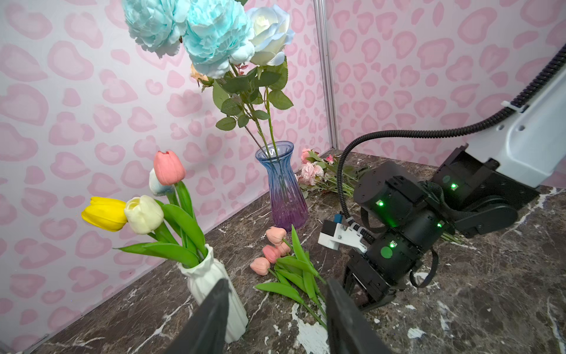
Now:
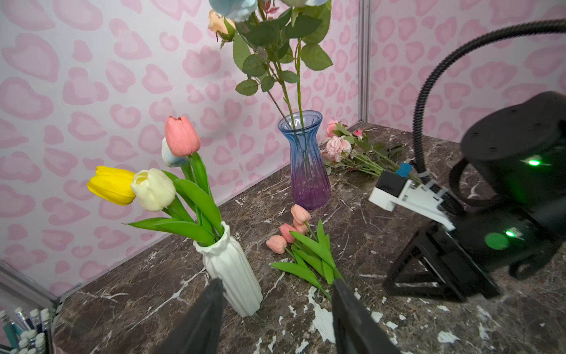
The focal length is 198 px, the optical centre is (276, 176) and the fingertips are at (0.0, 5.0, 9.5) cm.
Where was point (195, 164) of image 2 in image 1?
[180, 192]
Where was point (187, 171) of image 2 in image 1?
[172, 199]
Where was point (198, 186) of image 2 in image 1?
[184, 211]
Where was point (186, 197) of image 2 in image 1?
[172, 221]
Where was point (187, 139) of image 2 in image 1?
[173, 170]
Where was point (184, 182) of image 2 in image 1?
[171, 207]
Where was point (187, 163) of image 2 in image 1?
[172, 192]
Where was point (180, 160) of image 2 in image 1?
[167, 189]
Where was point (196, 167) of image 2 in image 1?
[182, 194]
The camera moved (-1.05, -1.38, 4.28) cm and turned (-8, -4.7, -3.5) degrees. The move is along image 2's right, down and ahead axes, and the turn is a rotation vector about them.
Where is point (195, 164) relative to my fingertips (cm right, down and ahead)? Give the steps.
Same point in image 1: (180, 192)
Lens distortion: small
Without the rotation = (180, 192) rotated by (8, 4.7, 3.5) degrees = (199, 159)
Parallax in y = 159 - 164 = -5 px, too small to triangulate
Estimated depth: about 25.6 cm
Right of the camera: about -10.5 cm
Down from the camera: about -1.4 cm
From the fingertips = (right, down, depth) - fingertips = (-10.5, -1.4, 25.6) - (0.0, 5.0, 9.5) = (-10.5, -6.4, 16.1) cm
Between the fingers? no
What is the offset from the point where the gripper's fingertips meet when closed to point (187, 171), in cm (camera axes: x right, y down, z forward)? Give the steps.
Same point in image 1: (172, 199)
Lens distortion: small
Without the rotation = (172, 199) rotated by (8, 4.7, 3.5) degrees = (192, 165)
Parallax in y = 165 - 171 = -6 px, too small to triangulate
Estimated depth: about 25.9 cm
Right of the camera = (x - centre x) * depth / focal length = (187 - 276) * 25.9 / 198 = -11.6 cm
Down from the camera = (y - centre y) * depth / focal length = (171 - 176) * 25.9 / 198 = -0.7 cm
From the fingertips = (right, down, depth) - fingertips = (-11.6, -0.7, 25.9) - (0.0, 5.0, 9.5) = (-11.6, -5.7, 16.4) cm
Between the fingers? no
